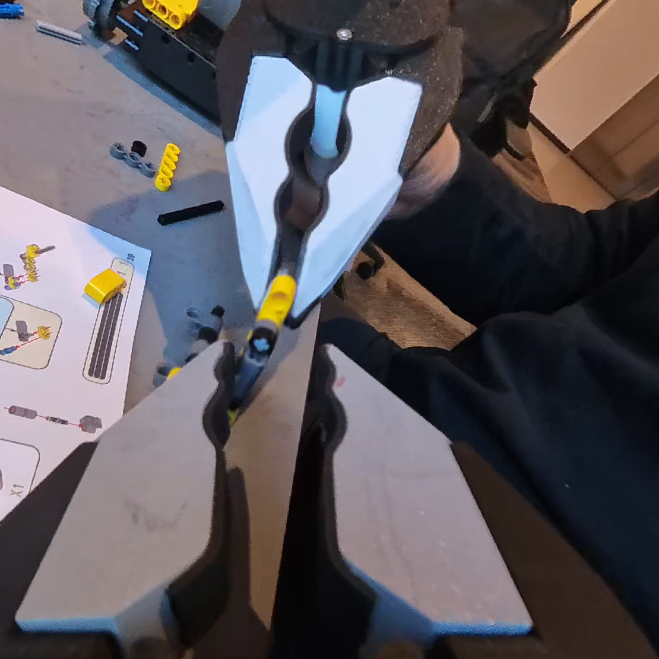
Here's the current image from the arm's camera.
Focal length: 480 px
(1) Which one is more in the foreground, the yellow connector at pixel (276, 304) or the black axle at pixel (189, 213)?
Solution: the yellow connector
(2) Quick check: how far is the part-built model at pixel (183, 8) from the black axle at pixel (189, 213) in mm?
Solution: ~136 mm
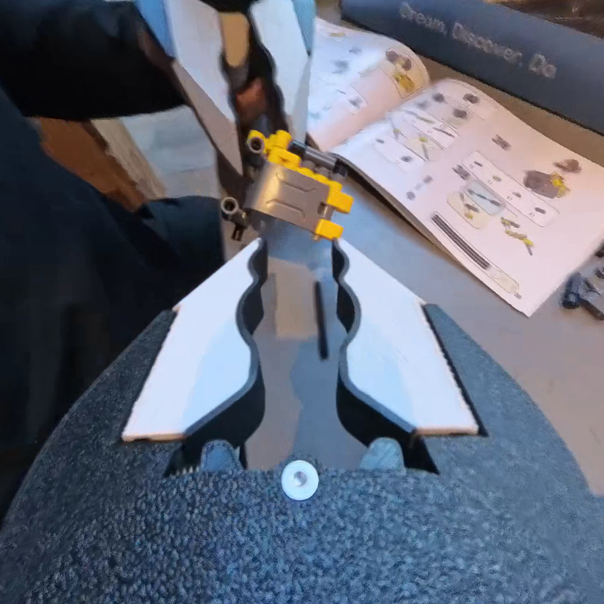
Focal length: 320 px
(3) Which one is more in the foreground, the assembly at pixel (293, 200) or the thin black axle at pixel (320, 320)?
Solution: the assembly
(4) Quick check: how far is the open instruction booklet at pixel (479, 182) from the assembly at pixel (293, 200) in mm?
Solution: ~152 mm
